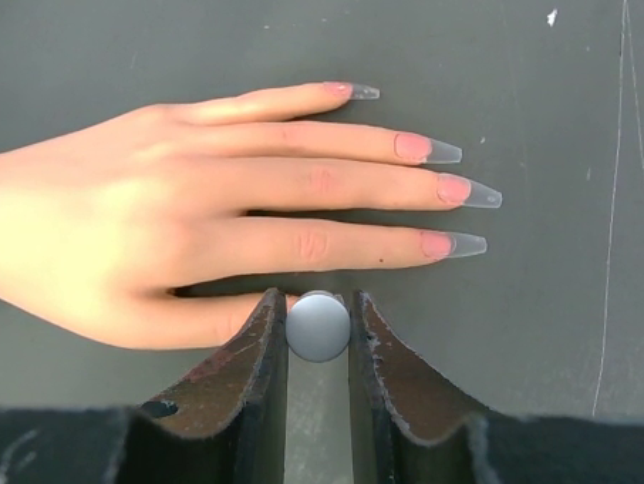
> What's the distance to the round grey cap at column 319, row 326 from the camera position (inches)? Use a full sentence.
The z-distance from the camera to the round grey cap at column 319, row 326 is 4.5 in.
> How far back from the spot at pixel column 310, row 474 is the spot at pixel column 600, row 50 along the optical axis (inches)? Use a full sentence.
The camera's distance to the spot at pixel column 600, row 50 is greater than its distance to the spot at pixel column 310, row 474 by 4.5 in.
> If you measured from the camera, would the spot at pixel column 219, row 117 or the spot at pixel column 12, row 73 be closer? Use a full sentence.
Between the spot at pixel column 219, row 117 and the spot at pixel column 12, row 73, the one more in the foreground is the spot at pixel column 219, row 117.
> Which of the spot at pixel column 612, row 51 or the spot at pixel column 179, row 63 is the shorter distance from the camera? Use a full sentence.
In this photo, of the spot at pixel column 612, row 51 and the spot at pixel column 179, row 63, the one closer to the camera is the spot at pixel column 612, row 51.
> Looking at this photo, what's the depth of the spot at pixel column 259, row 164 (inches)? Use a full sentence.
The distance between the lens and the spot at pixel column 259, row 164 is 7.2 in.
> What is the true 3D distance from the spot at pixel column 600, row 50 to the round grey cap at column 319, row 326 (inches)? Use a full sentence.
The 3D distance between the spot at pixel column 600, row 50 and the round grey cap at column 319, row 326 comes to 5.9 in.
